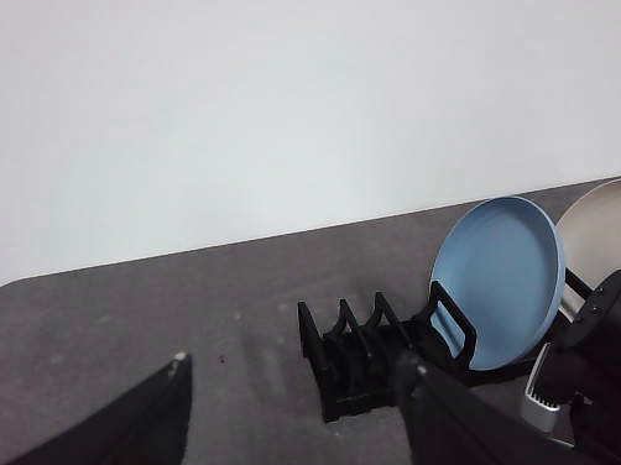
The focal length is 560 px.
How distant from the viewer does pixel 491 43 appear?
88.9 cm

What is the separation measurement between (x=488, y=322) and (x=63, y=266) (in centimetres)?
66.0

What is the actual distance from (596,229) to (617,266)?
5.3cm

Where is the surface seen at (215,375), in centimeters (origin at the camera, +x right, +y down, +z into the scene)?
(-11.6, 17.6, 67.9)

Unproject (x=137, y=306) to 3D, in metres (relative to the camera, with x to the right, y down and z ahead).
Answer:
(-0.252, 0.108, 0.811)

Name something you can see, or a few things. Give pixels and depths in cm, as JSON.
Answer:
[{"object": "black plate rack", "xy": [369, 362], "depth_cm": 65.1}, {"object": "light blue plate", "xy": [499, 282], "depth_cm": 65.4}]

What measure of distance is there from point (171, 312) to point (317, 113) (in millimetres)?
377

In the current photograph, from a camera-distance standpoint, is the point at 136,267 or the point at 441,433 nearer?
the point at 441,433

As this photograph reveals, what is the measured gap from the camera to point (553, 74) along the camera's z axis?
3.070 ft

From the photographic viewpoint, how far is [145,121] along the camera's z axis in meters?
0.834

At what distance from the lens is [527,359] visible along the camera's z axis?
2.085 feet

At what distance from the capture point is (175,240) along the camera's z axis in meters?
0.928

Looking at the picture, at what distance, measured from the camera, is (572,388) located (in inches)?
14.94

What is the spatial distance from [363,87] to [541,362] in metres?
0.573

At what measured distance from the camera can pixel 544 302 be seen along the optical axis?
584 millimetres

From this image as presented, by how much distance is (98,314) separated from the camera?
2.621ft

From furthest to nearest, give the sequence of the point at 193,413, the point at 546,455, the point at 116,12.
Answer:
1. the point at 116,12
2. the point at 193,413
3. the point at 546,455

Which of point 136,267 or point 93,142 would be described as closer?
point 93,142
